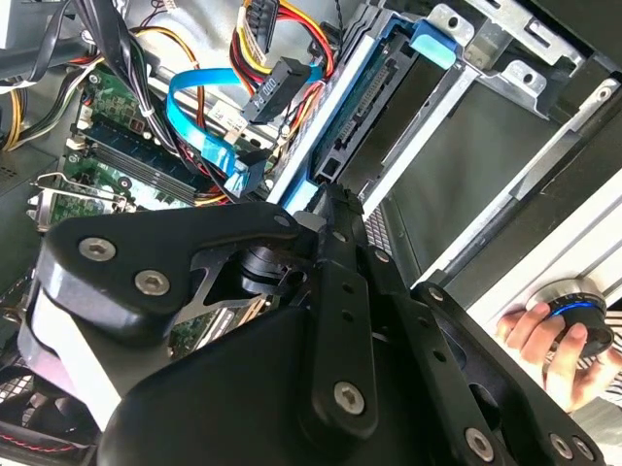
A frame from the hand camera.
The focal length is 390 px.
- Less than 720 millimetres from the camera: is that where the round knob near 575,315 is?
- yes
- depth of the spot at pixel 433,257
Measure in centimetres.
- 22.7 centimetres
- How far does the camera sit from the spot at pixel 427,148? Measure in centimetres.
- 30.0 centimetres
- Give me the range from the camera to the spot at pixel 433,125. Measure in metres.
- 0.155 metres
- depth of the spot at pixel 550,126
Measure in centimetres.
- 16.3 centimetres
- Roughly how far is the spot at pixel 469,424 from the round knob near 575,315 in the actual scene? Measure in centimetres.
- 37.6 centimetres
